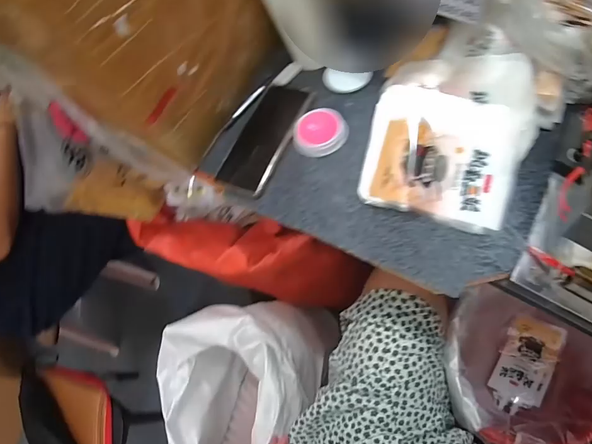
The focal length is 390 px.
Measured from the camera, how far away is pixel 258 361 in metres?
0.599

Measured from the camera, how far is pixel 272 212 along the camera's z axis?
0.451 metres

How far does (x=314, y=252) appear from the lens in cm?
69.4

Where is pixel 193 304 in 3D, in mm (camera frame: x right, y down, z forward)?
(-345, 262, 1233)

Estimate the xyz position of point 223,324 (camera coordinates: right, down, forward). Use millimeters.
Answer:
(-121, 165, 615)

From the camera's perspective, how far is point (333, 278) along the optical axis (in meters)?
0.869

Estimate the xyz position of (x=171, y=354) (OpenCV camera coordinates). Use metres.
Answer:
(-0.228, 0.227, 0.636)

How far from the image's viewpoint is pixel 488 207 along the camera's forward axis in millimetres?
369

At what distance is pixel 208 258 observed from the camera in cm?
66.1

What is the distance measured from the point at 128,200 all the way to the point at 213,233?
17.1 cm

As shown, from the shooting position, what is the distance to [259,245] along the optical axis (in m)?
0.646

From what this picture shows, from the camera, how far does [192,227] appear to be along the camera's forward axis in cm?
67.0

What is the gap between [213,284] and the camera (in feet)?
3.982
